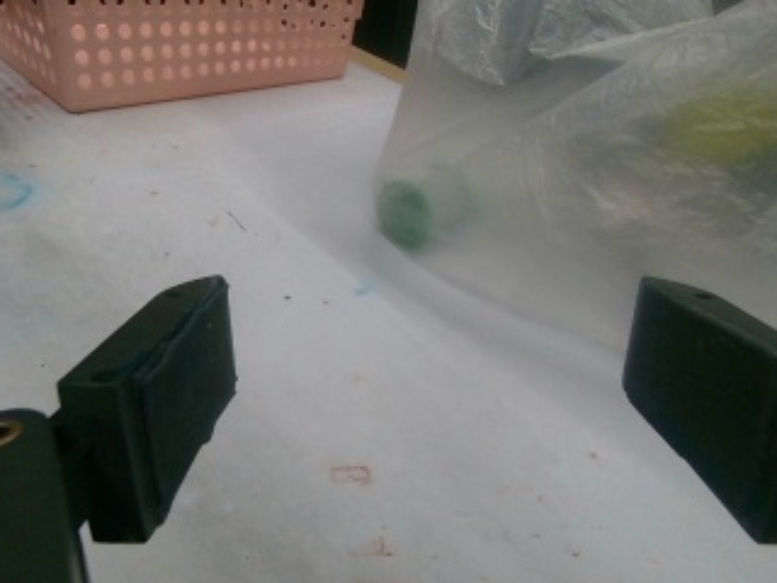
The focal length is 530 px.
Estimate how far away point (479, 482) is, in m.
0.194
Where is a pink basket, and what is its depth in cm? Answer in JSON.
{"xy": [110, 54], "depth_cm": 35.4}
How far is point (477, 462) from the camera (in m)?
0.200
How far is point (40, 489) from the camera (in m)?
0.054
